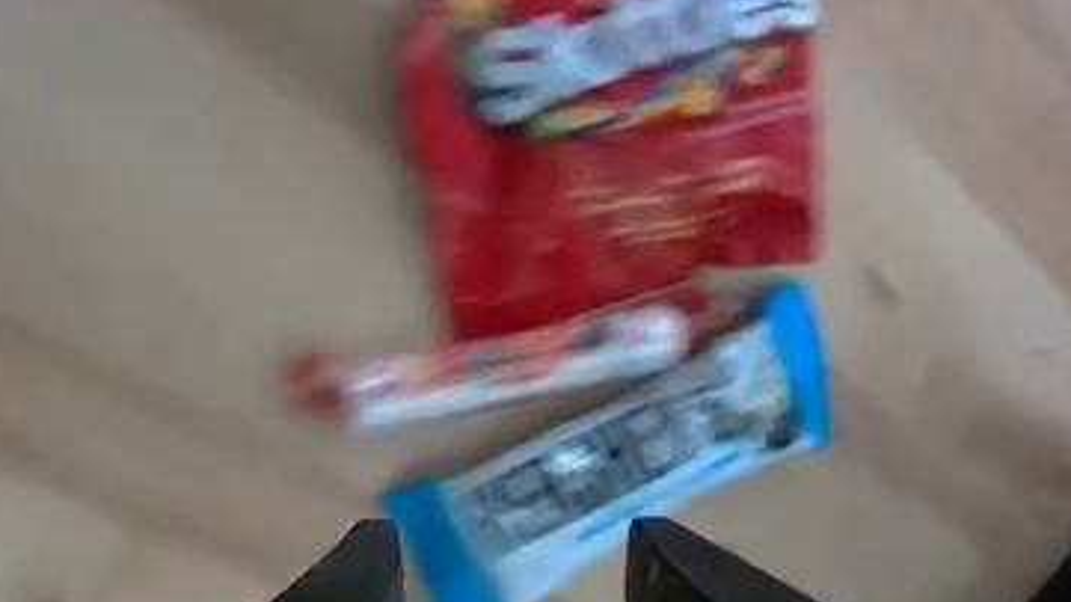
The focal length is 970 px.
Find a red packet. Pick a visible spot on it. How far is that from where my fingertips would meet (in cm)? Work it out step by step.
Where the fingertips would meet: at (543, 572), depth ≈ 10.9 cm
Red packet: at (609, 40), depth ≈ 15.7 cm
Forward = object depth − fingertip depth = 15.7 − 10.9 = 4.8 cm
Right of the fingertips ≈ 1.6 cm
Down from the fingertips ≈ -7.8 cm
Total distance = √(forward² + right² + down²) = √(4.8² + 1.6² + (-7.8)²) = 9.3 cm
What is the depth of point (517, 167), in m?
0.164
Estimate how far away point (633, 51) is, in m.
0.158
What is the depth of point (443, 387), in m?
0.174
